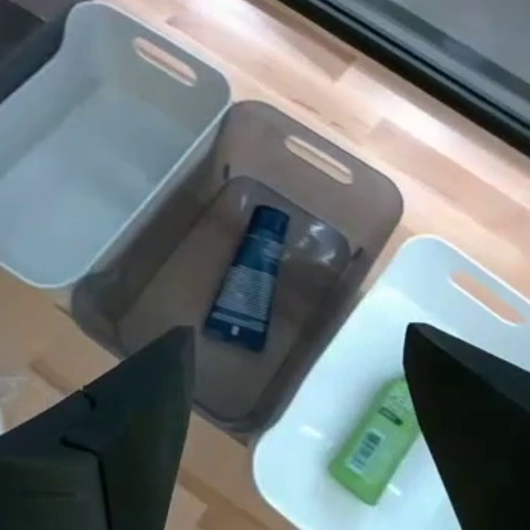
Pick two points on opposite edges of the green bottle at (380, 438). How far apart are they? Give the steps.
Physical size: about 3.4 cm
Edge pixels: (360, 425), (405, 455)
Size in pixels = sqrt((405 - 360)^2 + (455 - 425)^2) = 54 px
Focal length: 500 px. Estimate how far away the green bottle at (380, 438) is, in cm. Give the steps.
Depth = focal length * physical size / size in pixels = 500 * 3.4 / 54 = 31.5 cm
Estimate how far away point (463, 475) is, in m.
0.09
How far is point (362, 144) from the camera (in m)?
0.44
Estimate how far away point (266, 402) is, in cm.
35.1
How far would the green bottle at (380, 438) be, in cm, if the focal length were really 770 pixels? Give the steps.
Depth = focal length * physical size / size in pixels = 770 * 3.4 / 54 = 48.5 cm
